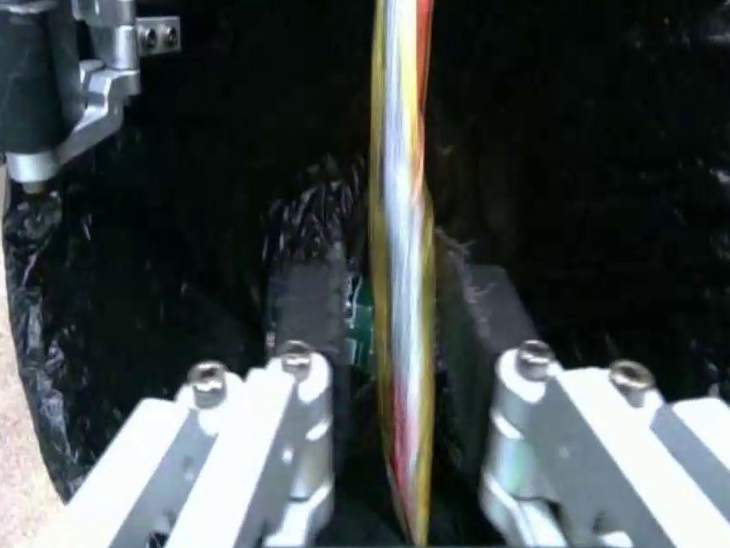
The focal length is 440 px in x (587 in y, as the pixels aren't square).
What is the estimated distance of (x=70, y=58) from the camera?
0.116 m

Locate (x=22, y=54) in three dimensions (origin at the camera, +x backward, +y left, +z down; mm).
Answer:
(-104, 85, -41)

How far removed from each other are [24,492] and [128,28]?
0.435 meters

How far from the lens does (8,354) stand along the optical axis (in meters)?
0.466

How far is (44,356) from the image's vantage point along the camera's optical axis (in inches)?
5.30

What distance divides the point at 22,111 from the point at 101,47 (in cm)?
3.2

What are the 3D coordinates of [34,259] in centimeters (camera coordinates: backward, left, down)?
(-14.0, 11.0, -0.4)

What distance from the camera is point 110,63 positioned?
0.437 feet

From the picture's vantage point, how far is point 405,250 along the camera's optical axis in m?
0.112

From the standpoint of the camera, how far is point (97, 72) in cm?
13.1

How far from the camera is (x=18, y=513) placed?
15.86 inches

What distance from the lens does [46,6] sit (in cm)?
10.6

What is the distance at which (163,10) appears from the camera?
0.548 ft

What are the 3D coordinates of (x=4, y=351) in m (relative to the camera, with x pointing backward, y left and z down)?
(-0.467, 0.399, 0.064)
